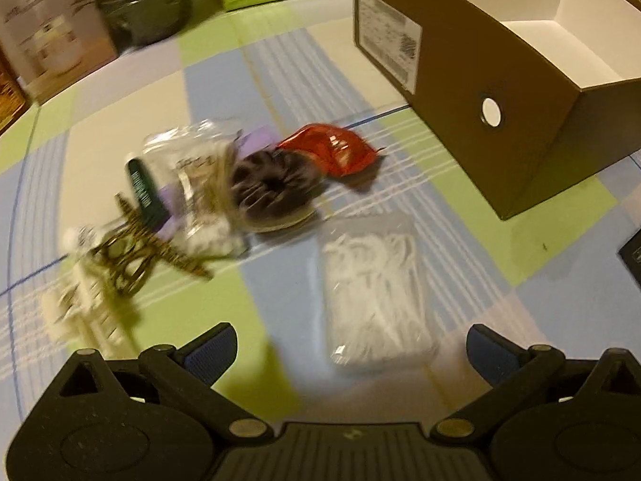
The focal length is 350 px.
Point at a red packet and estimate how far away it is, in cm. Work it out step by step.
Pixel: (330, 155)
Endpoints: (299, 129), (366, 169)
Size in the image = sqrt((366 - 299)^2 + (169 - 129)^2) = 78 px
Physical size ≈ 5.1 cm
Distance = focal length * physical size / size in the image = 350 * 5.1 / 78 = 22.9 cm
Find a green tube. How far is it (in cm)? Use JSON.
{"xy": [143, 186], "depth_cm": 21.9}
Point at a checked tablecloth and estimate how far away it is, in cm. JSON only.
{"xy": [486, 280], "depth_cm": 20.3}
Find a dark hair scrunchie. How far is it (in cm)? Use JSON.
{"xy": [271, 186], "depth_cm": 20.6}
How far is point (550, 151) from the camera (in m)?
0.160
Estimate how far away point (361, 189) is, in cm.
23.6
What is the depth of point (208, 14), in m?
0.363
